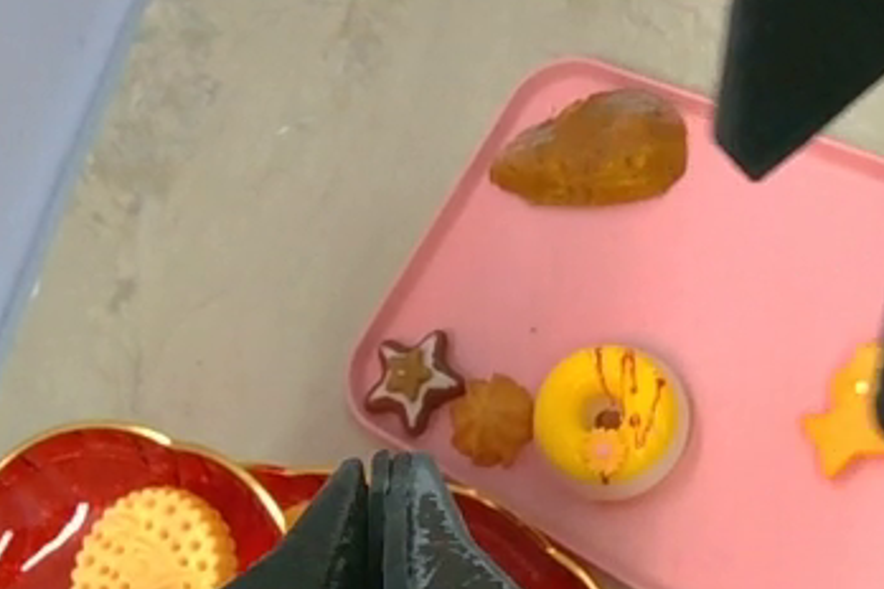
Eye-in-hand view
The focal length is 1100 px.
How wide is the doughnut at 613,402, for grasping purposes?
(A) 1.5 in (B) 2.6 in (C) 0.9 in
(B) 2.6 in

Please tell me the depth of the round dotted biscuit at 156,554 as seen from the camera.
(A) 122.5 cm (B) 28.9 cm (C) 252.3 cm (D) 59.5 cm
(B) 28.9 cm

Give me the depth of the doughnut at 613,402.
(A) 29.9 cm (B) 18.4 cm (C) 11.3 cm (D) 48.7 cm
(D) 48.7 cm

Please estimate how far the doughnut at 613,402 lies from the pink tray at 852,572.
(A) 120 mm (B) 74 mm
(A) 120 mm

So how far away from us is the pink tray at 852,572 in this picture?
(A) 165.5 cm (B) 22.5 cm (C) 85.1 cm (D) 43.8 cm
(D) 43.8 cm

